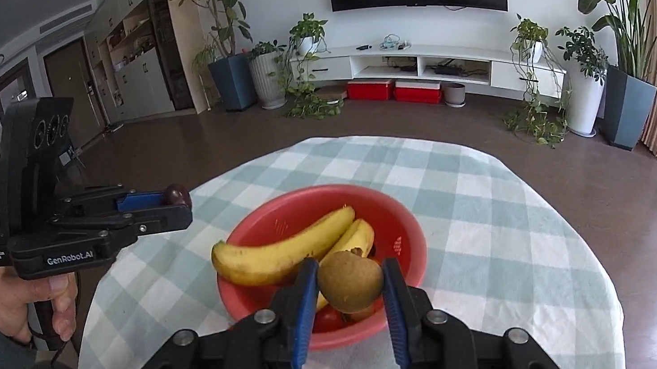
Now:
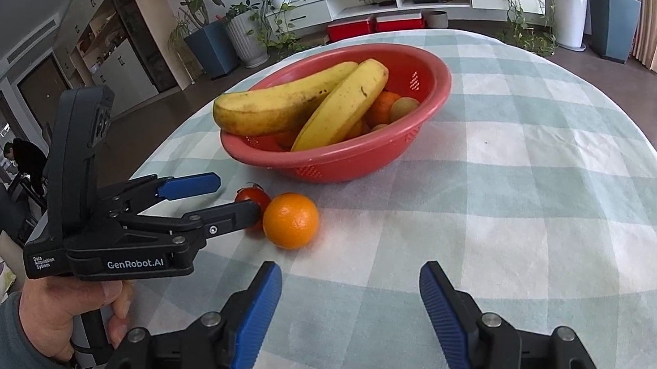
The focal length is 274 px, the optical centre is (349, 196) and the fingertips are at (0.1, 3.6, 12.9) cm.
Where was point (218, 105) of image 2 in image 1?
[217, 257]
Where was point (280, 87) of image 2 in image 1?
[271, 247]
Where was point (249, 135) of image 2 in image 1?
[241, 286]
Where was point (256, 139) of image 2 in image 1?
[246, 290]
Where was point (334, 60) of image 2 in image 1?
[327, 206]
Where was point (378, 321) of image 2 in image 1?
out of view
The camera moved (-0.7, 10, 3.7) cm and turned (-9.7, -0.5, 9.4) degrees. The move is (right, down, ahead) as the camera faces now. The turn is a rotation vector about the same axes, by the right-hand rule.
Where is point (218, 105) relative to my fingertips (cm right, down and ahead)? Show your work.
In image 1: (217, 257)
Lens distortion: too large to triangulate
Depth by eye ≈ 18.0 cm
Right of the camera ≈ -9.7 cm
Down from the camera ≈ -6.8 cm
From the fingertips = (right, down, depth) - fingertips = (-9.7, -6.8, 18.0) - (0.1, 3.6, 12.9) = (-9.8, -10.4, 5.1) cm
Would the fingertips close on that exact spot? no
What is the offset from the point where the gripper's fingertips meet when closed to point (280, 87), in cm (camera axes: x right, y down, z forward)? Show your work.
In image 1: (271, 247)
Lens distortion: too large to triangulate
Depth by eye ≈ 19.5 cm
Right of the camera ≈ -5.3 cm
Down from the camera ≈ -8.4 cm
From the fingertips = (right, down, depth) - fingertips = (-5.3, -8.4, 19.5) - (0.1, 3.6, 12.9) = (-5.4, -12.0, 6.6) cm
Would the fingertips close on that exact spot? no
